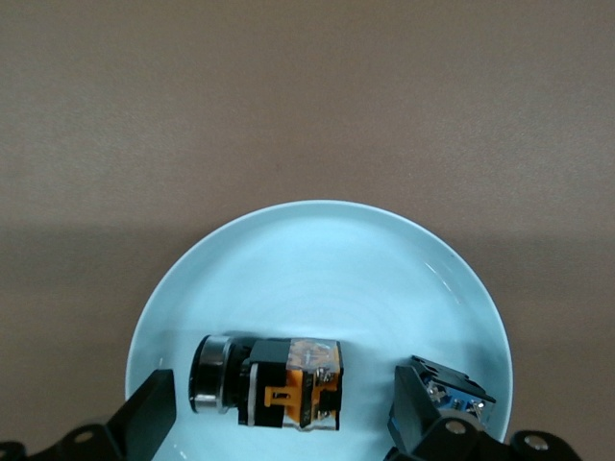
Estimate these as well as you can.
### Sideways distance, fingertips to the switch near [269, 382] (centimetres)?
Maybe 0.7cm left.

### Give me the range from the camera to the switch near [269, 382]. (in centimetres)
About 15.7cm.

